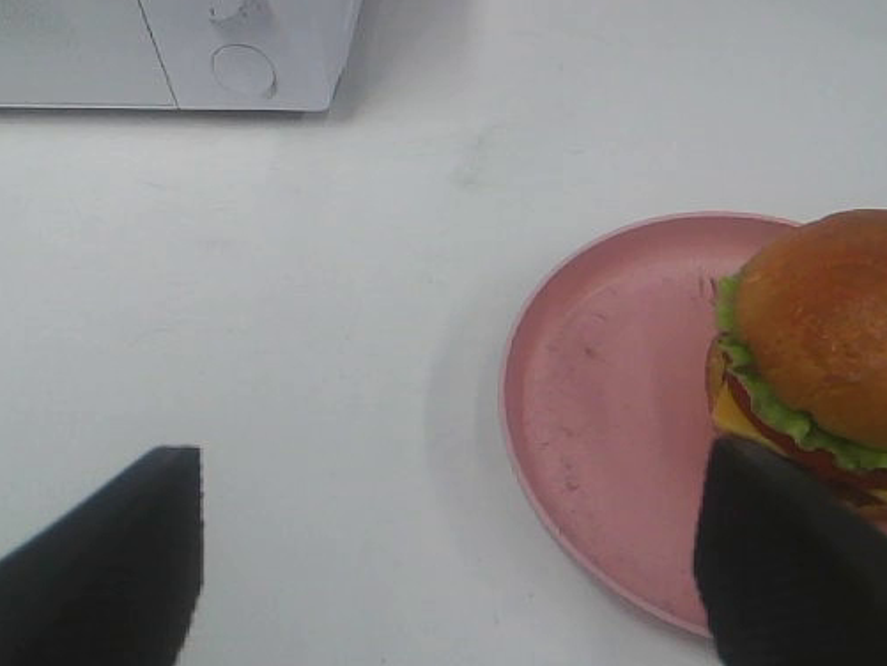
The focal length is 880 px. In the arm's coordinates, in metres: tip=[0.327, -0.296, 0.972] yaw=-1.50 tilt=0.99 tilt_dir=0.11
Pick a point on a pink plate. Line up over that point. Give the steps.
Pink plate: at (592, 399)
Where the gripper would land: below the image
Offset right in the image ≈ 0.057 m
Offset up in the image ≈ 0.144 m
Image right, in the arm's axes = (cos(yaw), sin(yaw)) = (cos(-1.50), sin(-1.50)) = (0.071, -0.997)
Image up, in the arm's axes = (-sin(yaw), cos(yaw)) = (0.997, 0.071)
Move = offset right × image right + offset up × image up = 0.057 × (0.071, -0.997) + 0.144 × (0.997, 0.071) = (0.148, -0.047) m
Target = tip + move = (0.327, -0.296) + (0.148, -0.047) = (0.475, -0.343) m
Length of the move = √(0.148² + (-0.047)²) = 0.155 m
Lined up before the move (within 0.02 m)? 0.155 ≥ 0.02, so no
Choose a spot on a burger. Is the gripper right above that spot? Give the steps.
Burger: at (875, 348)
Where the gripper would land: below the image
Offset right in the image ≈ 0.140 m
Offset up in the image ≈ 0.111 m
Image right, in the arm's axes = (cos(yaw), sin(yaw)) = (cos(-1.50), sin(-1.50)) = (0.071, -0.997)
Image up, in the arm's axes = (-sin(yaw), cos(yaw)) = (0.997, 0.071)
Move = offset right × image right + offset up × image up = 0.140 × (0.071, -0.997) + 0.111 × (0.997, 0.071) = (0.121, -0.132) m
Target = tip + move = (0.327, -0.296) + (0.121, -0.132) = (0.448, -0.428) m
Length of the move = √(0.121² + (-0.132)²) = 0.179 m
Lined up (within 0.02 m)? 0.179 ≥ 0.02, so no
